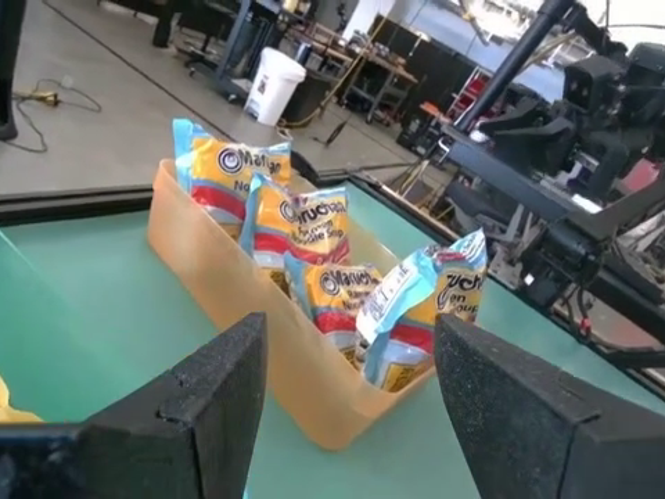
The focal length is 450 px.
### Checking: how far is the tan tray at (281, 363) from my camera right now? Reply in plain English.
Looks like 288 millimeters.

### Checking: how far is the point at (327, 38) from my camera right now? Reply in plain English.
Looks like 4462 millimeters.

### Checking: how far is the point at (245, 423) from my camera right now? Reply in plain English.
Looks like 83 millimeters.

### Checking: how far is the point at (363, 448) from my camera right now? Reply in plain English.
Looks like 298 millimeters.

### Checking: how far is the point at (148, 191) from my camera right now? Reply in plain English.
Looks like 405 millimeters.

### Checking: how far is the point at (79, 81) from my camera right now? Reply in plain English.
Looks like 2927 millimeters.

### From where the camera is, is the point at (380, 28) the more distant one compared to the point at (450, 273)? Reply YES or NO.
YES.

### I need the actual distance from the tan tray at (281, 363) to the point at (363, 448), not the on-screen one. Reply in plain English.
Approximately 80 millimeters.

